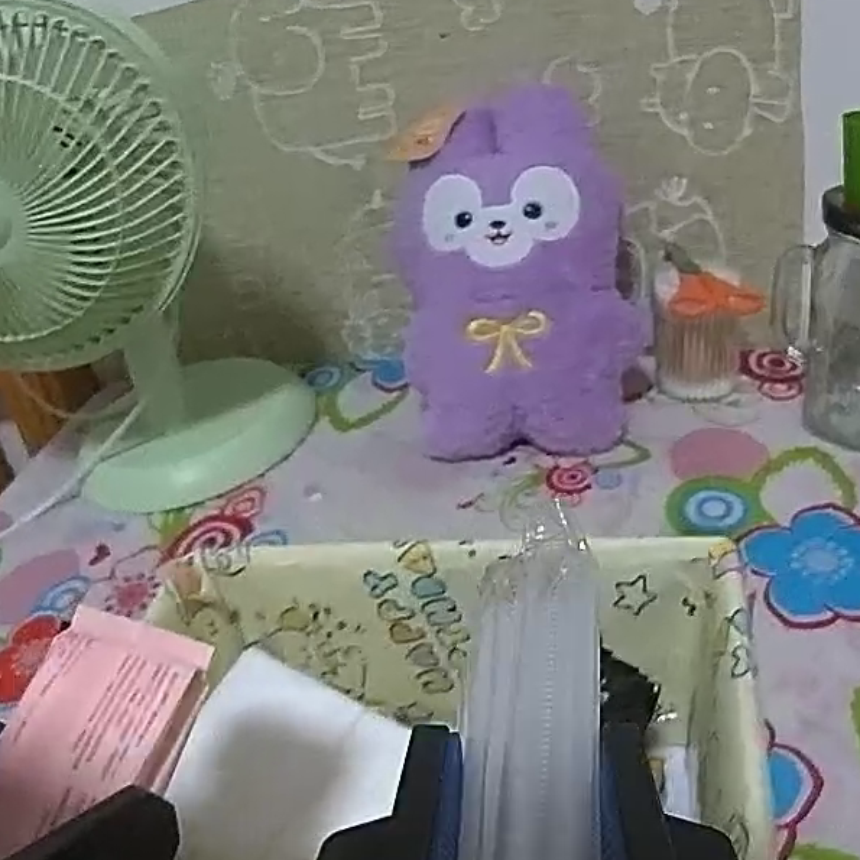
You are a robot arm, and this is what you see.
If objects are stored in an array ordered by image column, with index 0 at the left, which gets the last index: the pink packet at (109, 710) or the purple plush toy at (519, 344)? the purple plush toy
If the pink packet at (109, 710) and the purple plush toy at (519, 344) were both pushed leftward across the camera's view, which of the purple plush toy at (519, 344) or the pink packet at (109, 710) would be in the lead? the pink packet
